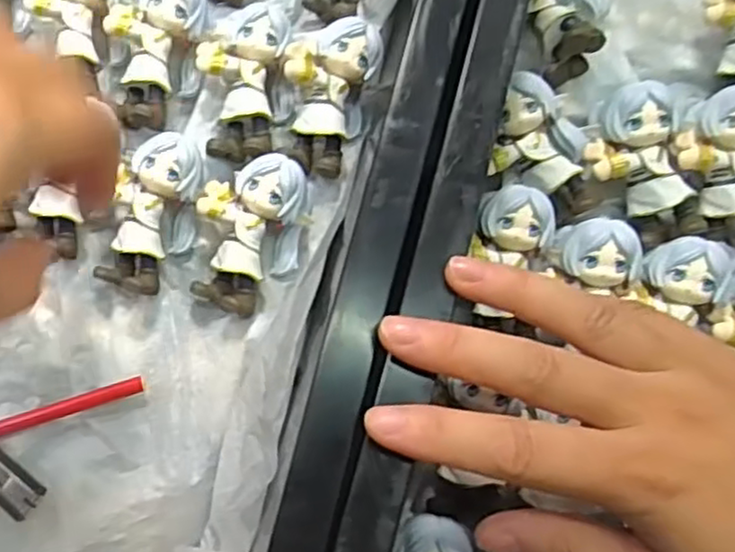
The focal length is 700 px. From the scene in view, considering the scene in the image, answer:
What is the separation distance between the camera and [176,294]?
277 millimetres

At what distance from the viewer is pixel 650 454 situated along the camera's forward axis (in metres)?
0.206

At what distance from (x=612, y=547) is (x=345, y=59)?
19.0cm

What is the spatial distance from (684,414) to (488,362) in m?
0.053

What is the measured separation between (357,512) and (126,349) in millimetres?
115

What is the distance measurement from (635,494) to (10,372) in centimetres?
21.7

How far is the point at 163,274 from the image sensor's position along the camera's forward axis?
0.907 feet

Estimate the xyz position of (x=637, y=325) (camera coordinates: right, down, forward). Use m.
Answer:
(0.075, 0.015, 0.224)

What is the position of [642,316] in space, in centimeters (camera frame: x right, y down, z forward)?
(8.0, 1.3, 23.7)

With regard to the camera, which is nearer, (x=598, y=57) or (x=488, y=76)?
(x=488, y=76)

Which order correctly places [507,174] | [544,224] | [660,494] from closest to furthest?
1. [660,494]
2. [544,224]
3. [507,174]

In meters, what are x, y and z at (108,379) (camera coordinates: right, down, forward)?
(-0.103, 0.041, 0.259)

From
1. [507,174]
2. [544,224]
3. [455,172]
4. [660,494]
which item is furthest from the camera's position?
[507,174]

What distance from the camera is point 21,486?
0.757 ft

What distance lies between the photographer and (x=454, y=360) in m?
0.210

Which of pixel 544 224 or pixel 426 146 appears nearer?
pixel 426 146

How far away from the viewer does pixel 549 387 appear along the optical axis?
20.9 centimetres

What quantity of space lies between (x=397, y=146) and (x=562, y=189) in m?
0.093

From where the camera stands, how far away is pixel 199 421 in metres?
0.257

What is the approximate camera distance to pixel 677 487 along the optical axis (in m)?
0.203

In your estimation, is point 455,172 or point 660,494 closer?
point 660,494

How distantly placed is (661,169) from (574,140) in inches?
1.32

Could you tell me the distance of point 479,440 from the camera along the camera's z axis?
8.04 inches
